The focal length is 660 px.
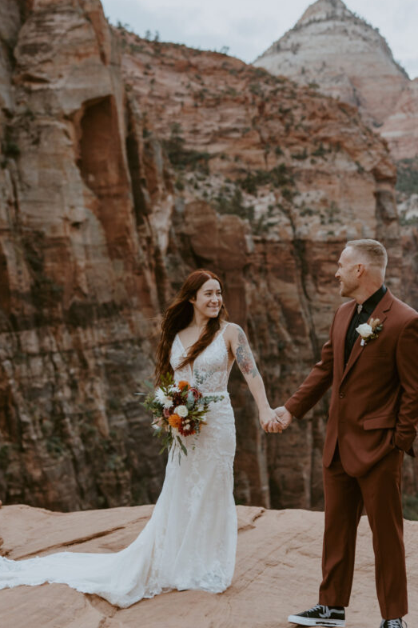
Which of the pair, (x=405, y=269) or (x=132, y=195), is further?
(x=405, y=269)

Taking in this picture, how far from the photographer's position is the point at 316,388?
14.8ft

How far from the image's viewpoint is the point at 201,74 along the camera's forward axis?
40.2 metres

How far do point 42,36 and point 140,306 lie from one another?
869 centimetres

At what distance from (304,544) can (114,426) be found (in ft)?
48.3

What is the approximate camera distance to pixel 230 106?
123 feet

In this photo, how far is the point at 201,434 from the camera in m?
4.91

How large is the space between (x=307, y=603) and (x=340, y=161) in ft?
112

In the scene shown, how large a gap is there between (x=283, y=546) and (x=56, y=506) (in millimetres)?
12507

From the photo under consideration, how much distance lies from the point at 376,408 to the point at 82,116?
1784 cm

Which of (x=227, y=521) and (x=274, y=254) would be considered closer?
(x=227, y=521)

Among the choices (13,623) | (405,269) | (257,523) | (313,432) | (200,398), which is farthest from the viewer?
(405,269)

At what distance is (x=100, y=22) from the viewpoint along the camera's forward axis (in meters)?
20.1

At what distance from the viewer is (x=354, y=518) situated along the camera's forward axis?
4.15 m

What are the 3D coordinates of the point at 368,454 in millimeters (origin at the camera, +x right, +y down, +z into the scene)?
(926, 818, 3875)

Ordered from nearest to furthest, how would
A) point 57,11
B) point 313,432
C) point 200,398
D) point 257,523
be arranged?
point 200,398
point 257,523
point 57,11
point 313,432

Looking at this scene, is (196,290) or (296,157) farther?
(296,157)

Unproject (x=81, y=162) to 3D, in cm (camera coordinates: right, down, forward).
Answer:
(-391, -463, 2014)

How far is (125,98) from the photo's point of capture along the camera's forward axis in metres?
22.2

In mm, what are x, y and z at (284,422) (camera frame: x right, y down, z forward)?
(524, 750, 4589)

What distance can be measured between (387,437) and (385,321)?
67 centimetres

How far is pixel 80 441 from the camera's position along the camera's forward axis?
60.0ft

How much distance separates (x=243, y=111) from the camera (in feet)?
122
